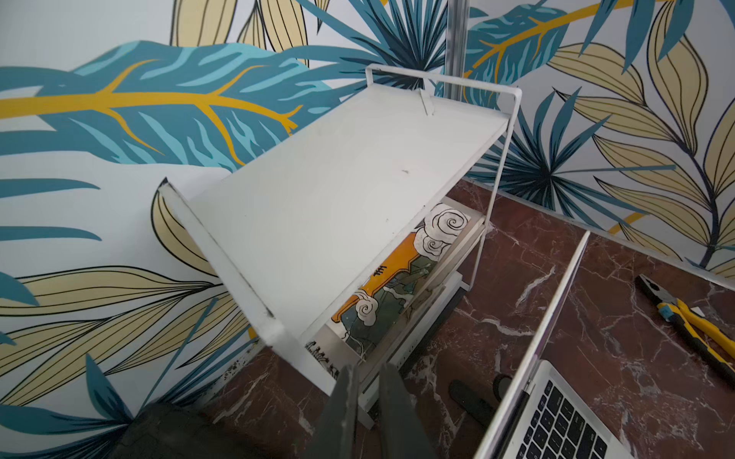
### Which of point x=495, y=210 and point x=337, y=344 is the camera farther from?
point x=495, y=210

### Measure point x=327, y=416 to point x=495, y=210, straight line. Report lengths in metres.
0.67

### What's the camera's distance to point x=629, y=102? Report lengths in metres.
0.45

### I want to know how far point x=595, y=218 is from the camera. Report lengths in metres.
0.61

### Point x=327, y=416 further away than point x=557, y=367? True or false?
false

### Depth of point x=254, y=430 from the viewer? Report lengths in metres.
0.43

